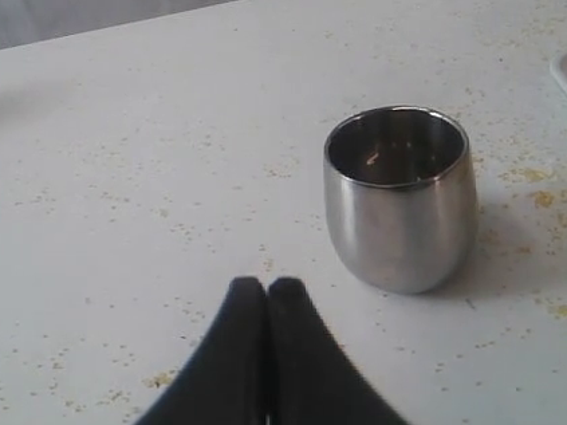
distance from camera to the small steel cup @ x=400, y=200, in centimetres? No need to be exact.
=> 29 cm
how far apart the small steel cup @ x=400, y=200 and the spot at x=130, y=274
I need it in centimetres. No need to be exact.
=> 17 cm
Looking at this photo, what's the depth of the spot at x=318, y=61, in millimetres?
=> 545 mm
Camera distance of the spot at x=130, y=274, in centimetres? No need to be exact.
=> 37 cm
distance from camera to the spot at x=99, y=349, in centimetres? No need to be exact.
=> 33 cm
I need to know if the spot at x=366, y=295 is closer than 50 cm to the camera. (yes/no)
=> yes
